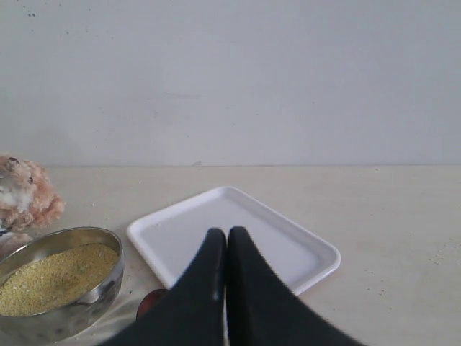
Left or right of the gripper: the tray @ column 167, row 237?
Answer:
left
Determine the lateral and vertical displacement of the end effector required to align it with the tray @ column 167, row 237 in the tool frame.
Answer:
left: 8.4 cm, down: 21.3 cm
